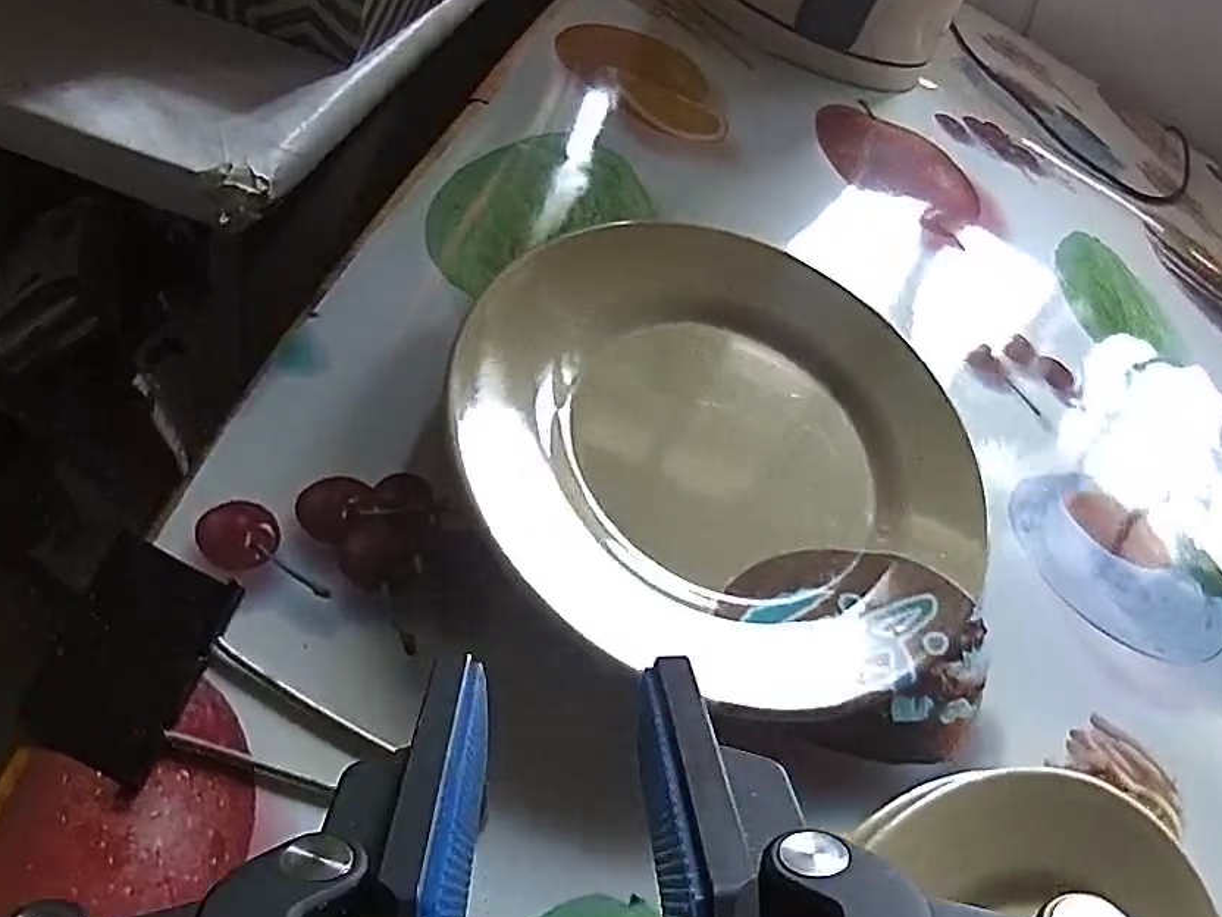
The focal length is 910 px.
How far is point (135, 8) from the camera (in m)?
0.30
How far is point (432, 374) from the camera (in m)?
0.23
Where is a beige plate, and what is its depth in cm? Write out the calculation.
Position in the image: (670, 406)
Edges: (499, 277), (909, 629)
Size in the image = √((909 − 499)² + (629 − 277)²) = 540 px
True size ≈ 13.8 cm
Distance from the camera = focal length × true size / size in the image = 910 × 13.8 / 540 = 23.3 cm
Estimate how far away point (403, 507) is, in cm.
21.2
